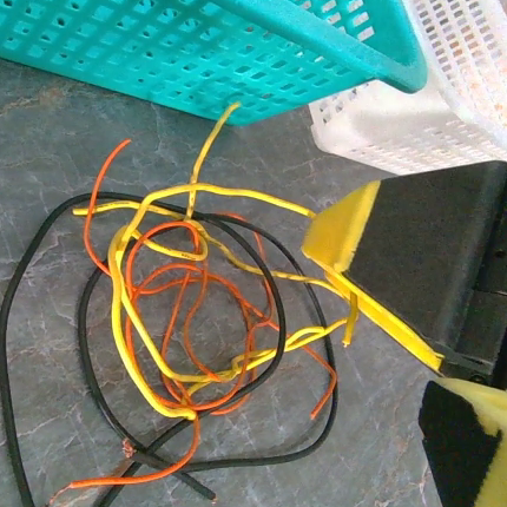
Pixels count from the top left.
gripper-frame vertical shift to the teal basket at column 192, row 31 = 6.4 cm up
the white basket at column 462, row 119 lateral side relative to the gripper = right
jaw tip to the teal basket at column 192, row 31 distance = 14.9 cm
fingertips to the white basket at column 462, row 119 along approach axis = 19.3 cm
